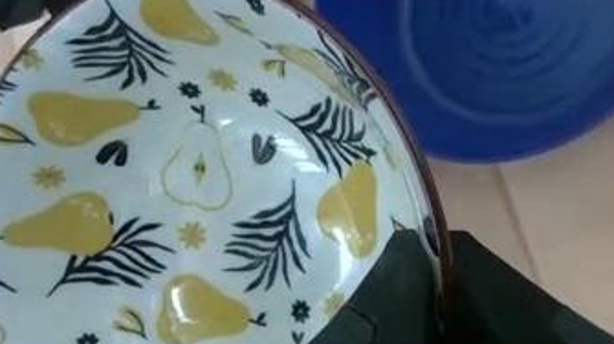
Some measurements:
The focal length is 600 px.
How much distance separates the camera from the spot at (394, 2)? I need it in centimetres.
Around 22.9 centimetres.
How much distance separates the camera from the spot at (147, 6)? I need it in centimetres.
Around 12.4 centimetres.
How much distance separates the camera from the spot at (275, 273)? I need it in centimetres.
Around 13.6 centimetres.
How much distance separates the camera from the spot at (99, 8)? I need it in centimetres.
Around 12.8 centimetres.
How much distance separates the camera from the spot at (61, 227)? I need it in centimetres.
Around 15.6 centimetres.
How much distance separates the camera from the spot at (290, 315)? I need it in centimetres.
Around 13.3 centimetres.
